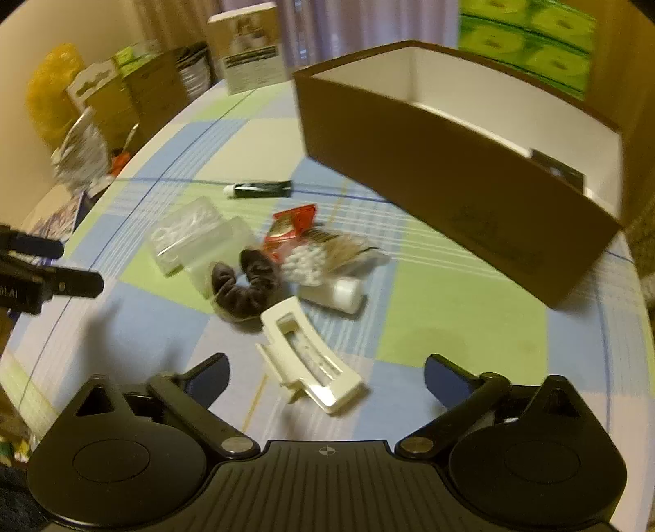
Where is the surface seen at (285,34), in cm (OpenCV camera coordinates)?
(-18.8, -115.3, 106.3)

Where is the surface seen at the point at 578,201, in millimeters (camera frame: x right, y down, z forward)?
(165, -53, 144)

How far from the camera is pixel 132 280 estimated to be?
28.3cm

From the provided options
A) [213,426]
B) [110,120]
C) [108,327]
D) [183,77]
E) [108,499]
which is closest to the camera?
[108,499]

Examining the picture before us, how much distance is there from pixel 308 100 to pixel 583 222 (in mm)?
279

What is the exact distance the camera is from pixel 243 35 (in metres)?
0.424

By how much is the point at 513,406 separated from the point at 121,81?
1.292 m

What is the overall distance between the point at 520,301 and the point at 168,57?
57.30 inches

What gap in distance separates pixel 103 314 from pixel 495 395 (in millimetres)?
343

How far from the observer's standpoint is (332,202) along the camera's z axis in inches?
12.46

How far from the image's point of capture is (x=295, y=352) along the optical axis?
0.686 ft

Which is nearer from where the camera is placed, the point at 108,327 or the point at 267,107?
the point at 108,327

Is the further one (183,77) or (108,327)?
(183,77)

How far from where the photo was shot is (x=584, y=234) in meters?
0.153

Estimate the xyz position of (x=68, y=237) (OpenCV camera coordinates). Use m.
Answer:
(-0.502, -0.087, 0.434)

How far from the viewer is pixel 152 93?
2.911 ft

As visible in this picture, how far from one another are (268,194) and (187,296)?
0.145m

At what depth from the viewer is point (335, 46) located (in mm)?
1101

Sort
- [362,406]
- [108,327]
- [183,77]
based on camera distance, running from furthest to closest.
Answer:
[183,77] > [108,327] > [362,406]

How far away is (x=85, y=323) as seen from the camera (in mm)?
258

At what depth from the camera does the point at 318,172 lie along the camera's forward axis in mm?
347

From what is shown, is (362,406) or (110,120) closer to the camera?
(362,406)

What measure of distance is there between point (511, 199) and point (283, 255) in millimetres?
178
